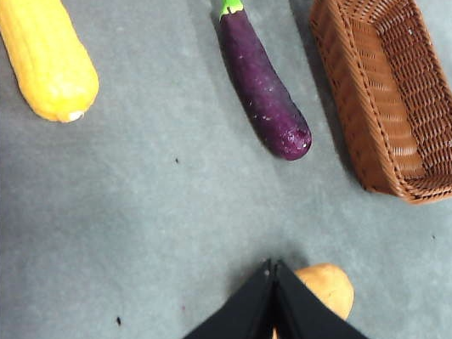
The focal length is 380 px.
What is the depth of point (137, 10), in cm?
31.8
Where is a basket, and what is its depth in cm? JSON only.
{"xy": [409, 145], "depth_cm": 51.0}
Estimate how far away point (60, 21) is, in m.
0.237
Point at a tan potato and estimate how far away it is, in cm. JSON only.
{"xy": [326, 279], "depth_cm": 28.2}
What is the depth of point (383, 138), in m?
0.386
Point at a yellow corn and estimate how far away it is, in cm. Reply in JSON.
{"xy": [58, 80], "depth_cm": 22.5}
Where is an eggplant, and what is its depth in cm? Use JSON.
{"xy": [279, 122], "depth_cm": 33.7}
